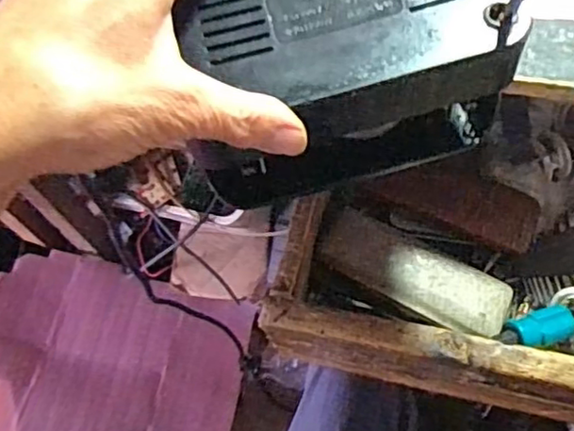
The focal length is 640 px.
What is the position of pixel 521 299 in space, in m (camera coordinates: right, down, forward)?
(0.192, 0.068, 0.518)

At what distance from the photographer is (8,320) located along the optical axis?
3.316 feet

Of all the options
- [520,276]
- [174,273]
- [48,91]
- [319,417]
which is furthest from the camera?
[174,273]

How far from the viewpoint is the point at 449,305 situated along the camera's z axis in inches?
18.87

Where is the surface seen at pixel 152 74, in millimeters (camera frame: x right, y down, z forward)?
(-48, -51, 228)

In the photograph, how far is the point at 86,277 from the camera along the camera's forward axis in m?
1.085

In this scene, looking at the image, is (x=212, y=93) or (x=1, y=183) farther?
(x=212, y=93)

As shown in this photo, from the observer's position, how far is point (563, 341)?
1.568 feet

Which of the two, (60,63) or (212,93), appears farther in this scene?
(212,93)

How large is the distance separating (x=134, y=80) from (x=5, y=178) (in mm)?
54

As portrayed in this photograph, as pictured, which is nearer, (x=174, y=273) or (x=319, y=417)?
(x=319, y=417)

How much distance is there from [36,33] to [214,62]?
89 millimetres

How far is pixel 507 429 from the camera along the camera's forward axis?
107.0 centimetres

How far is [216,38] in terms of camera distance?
0.288 meters

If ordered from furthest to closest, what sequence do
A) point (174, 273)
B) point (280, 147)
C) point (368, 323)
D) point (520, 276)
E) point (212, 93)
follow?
point (174, 273)
point (520, 276)
point (368, 323)
point (280, 147)
point (212, 93)

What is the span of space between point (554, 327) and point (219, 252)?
0.661 m

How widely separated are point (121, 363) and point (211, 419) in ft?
0.553

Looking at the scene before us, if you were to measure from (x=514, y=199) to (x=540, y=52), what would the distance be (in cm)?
15.7

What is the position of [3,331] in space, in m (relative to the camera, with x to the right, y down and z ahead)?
(-0.433, 0.176, 0.997)

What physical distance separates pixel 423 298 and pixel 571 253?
140 mm

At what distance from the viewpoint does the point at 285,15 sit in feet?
0.945

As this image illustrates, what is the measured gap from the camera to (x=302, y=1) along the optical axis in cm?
29.0

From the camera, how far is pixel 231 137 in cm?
25.4
